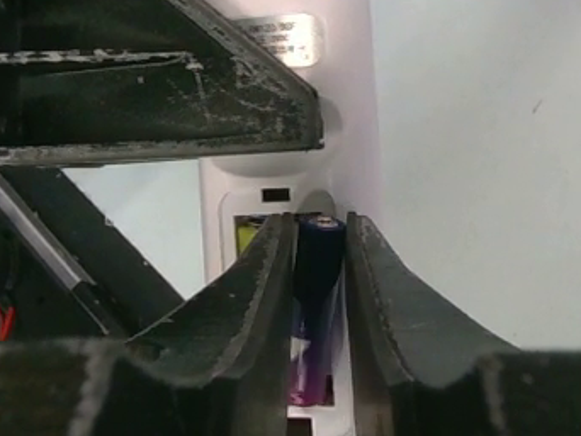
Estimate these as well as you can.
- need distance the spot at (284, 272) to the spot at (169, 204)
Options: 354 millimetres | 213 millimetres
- 354 millimetres
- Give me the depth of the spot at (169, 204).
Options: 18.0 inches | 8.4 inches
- 18.0 inches
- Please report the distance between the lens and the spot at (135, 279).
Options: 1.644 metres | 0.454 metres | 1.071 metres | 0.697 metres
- 0.454 metres
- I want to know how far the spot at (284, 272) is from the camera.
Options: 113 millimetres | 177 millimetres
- 113 millimetres
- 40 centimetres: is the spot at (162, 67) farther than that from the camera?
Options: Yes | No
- No
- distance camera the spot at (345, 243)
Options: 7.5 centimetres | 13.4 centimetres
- 13.4 centimetres
